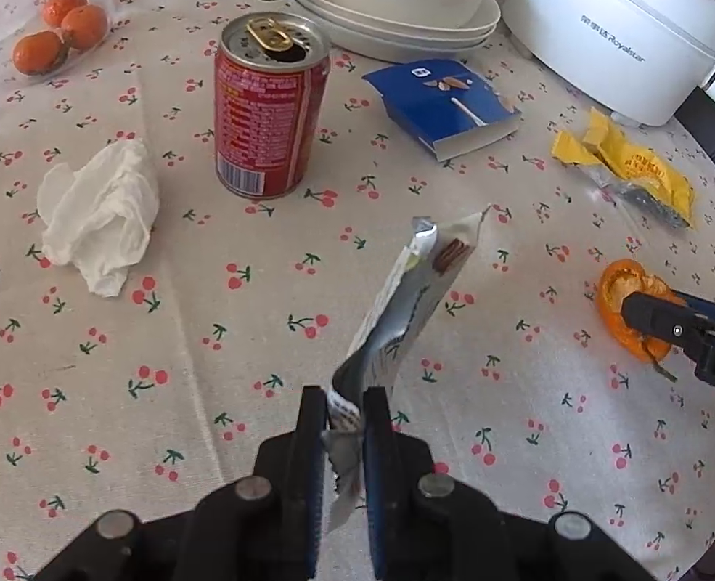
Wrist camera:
Find the distance between pixel (276, 457) and the camera. -> around 90 mm
Find the distance between pixel (331, 578) and the camera. -> around 152 mm
Find the distance between pixel (652, 447) and the camera. -> around 196 mm
Find the distance between pixel (75, 361) and the camera. -> around 170 mm
Find the distance between pixel (584, 432) and the camera. -> around 200 mm
Find the distance between pixel (598, 377) and the camera. -> around 211 mm
Let me know the depth of pixel (557, 322). -> around 224 mm
How far apart, point to point, are pixel (331, 578) and pixel (652, 447)? -> around 180 mm
